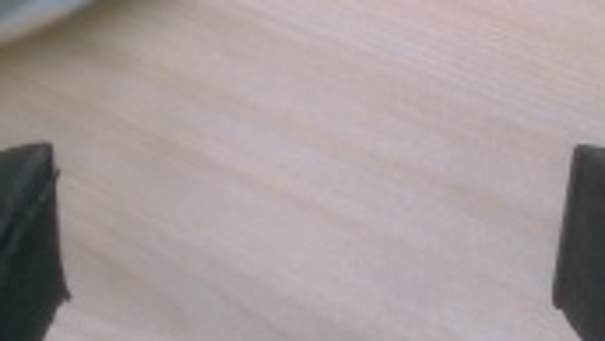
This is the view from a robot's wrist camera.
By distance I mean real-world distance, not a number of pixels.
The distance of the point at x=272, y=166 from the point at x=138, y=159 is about 3 cm.
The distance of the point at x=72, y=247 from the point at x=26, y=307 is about 8 cm.
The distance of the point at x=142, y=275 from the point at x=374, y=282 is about 5 cm.
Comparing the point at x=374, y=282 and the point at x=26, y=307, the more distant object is the point at x=374, y=282.
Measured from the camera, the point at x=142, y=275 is 16 cm away.
